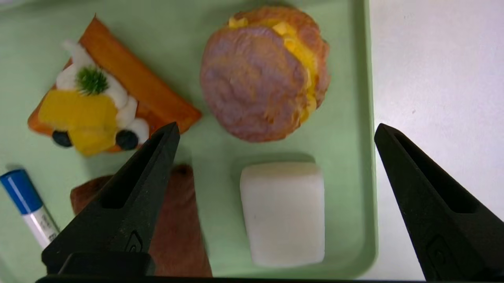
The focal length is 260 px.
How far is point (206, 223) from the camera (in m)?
0.231
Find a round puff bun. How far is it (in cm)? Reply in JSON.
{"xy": [254, 78], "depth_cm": 12.5}
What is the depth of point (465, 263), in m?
0.064
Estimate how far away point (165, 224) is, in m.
0.170
